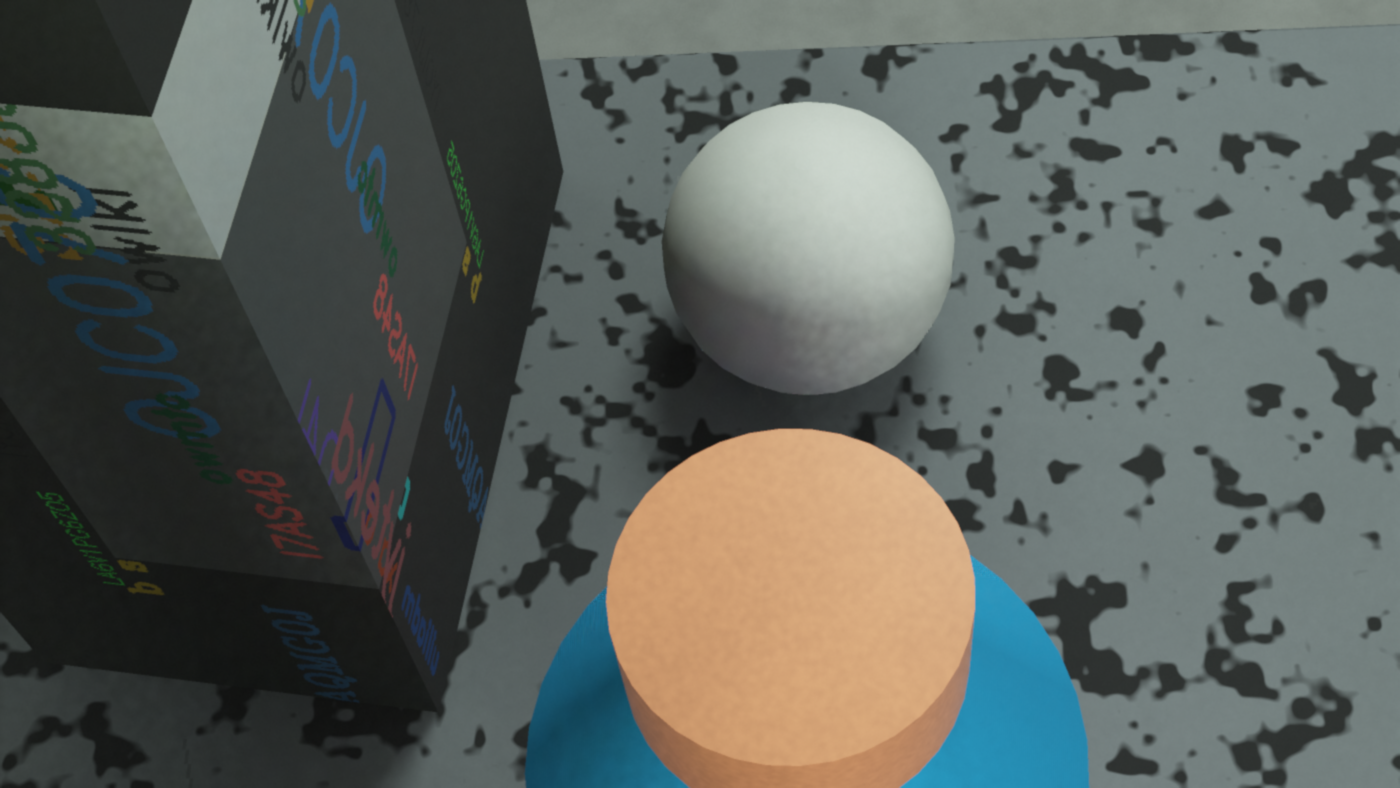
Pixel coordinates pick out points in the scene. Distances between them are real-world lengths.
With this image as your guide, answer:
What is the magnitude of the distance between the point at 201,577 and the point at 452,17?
0.259 feet

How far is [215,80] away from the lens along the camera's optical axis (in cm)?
20.1

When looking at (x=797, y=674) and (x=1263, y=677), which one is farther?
(x=1263, y=677)

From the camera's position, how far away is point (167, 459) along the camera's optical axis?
0.25 m

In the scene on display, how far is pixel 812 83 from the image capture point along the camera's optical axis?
0.36 meters

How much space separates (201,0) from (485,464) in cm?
13.5

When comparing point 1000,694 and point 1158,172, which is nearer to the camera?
point 1000,694

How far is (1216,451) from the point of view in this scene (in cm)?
32.1

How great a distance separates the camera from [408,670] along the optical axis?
29.6cm

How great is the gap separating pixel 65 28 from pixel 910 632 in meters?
0.09

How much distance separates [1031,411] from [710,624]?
160 mm

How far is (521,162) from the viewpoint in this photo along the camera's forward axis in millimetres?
325

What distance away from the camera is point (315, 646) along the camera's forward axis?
0.964ft

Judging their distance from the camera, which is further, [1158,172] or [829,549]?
[1158,172]

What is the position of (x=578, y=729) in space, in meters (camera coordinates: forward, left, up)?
(0.200, 0.011, -0.031)

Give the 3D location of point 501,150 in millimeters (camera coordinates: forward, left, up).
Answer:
(312, 29, 35)

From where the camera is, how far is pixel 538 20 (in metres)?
1.49

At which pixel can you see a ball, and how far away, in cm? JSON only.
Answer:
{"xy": [808, 248], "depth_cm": 29.7}
